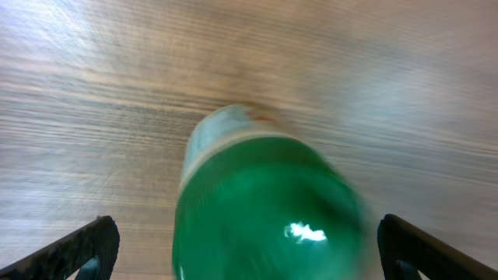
fingertips to the green-topped container at (x=264, y=206) - 2.9 cm
